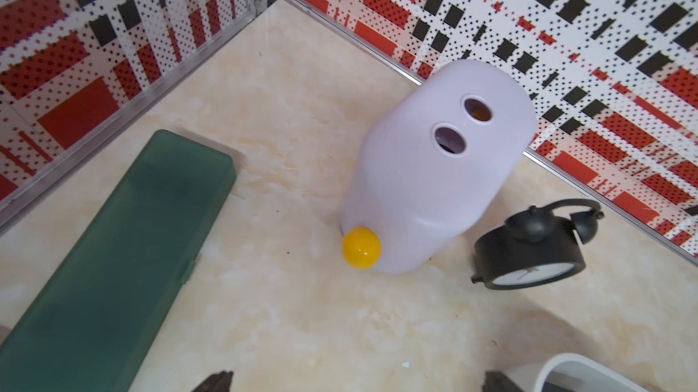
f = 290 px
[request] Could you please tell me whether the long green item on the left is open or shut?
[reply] It is shut.
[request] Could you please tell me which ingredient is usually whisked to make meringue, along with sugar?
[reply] Egg whites.
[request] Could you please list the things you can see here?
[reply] I can see a long green case, a pale lilac container, a yellow ball, a small black alarm clock, part of a white object and patterned panels.
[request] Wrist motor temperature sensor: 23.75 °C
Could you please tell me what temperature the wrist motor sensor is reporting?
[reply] The wrist motor sensor is reporting 23.75 °C.
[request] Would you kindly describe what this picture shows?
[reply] A marbled, cream-coloured surface holds a green case, a pale lilac container with two oval holes, a small yellow ball, a black alarm clock and part of a white object, with red, black and white patterned panels behind them.
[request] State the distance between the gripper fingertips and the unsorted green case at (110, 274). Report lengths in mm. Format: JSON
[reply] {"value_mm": 199}
